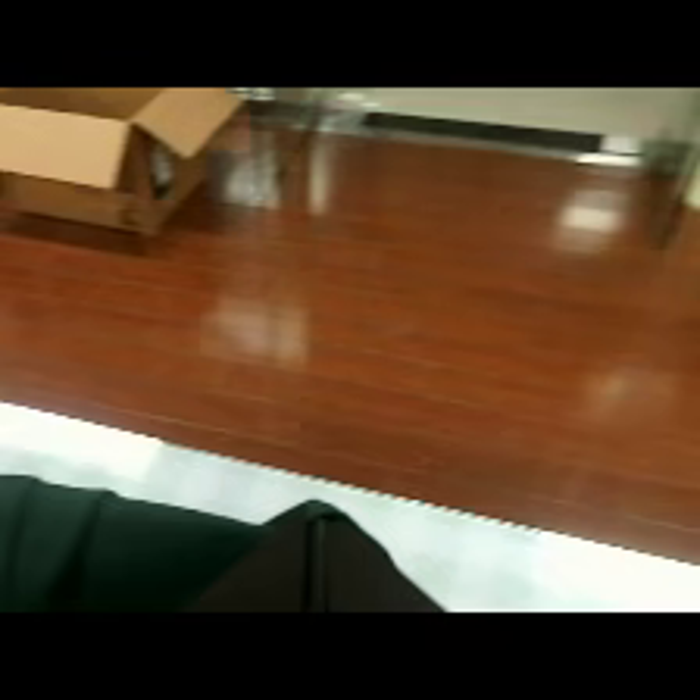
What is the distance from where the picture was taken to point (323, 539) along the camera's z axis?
0.17m

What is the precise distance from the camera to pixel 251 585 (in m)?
0.14

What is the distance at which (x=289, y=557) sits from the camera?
15.9cm
